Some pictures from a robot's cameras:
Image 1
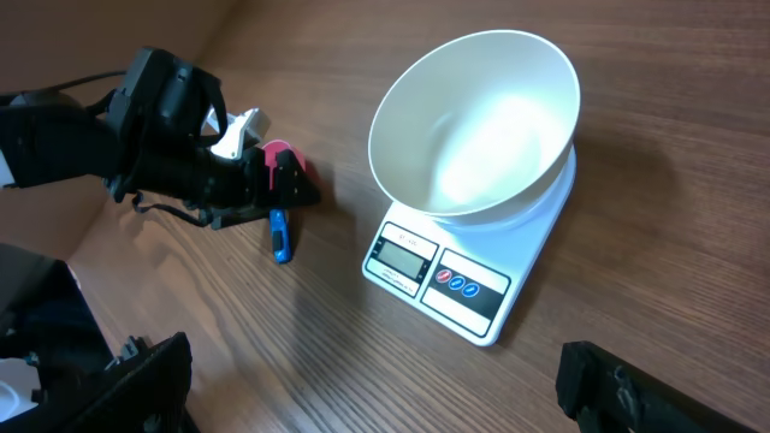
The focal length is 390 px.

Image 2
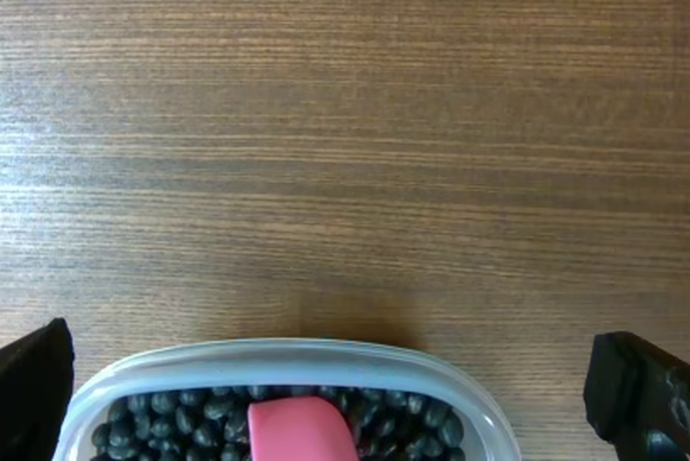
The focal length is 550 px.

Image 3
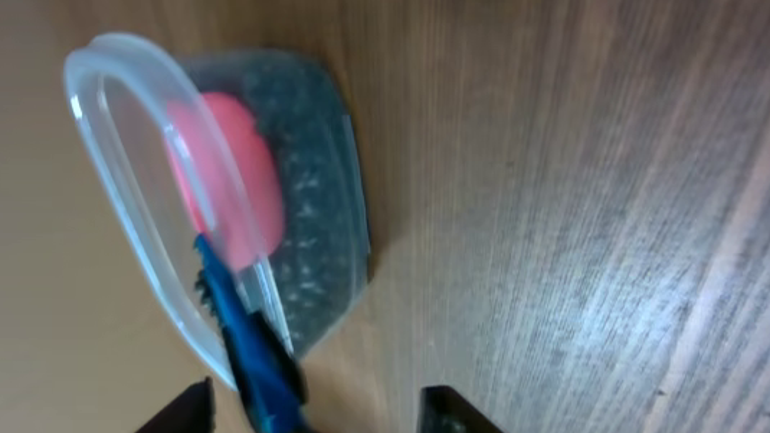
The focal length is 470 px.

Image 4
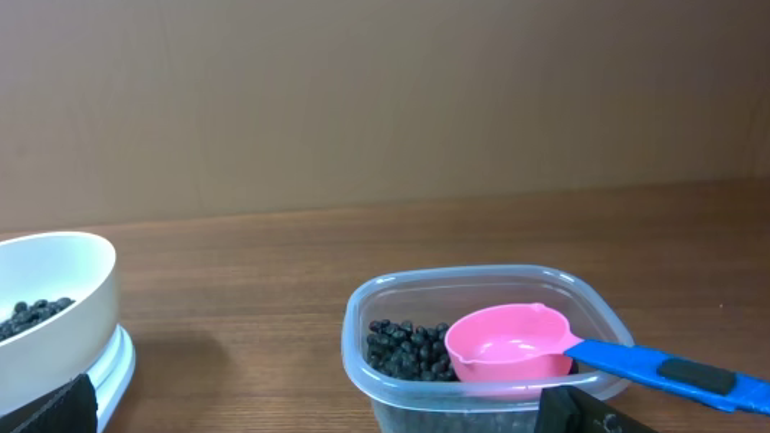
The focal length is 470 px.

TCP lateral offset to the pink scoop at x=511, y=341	Right 118 millimetres.
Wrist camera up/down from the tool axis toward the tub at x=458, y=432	Down.
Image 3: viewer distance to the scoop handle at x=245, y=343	107 millimetres.
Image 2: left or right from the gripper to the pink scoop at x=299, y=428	Left.
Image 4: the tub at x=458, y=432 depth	259 millimetres.
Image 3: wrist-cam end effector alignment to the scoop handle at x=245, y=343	Left 18 millimetres / up 4 millimetres.
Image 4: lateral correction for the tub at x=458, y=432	Right 75 millimetres.
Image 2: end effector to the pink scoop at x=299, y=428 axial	59 millimetres.
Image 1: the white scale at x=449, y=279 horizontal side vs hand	Right.
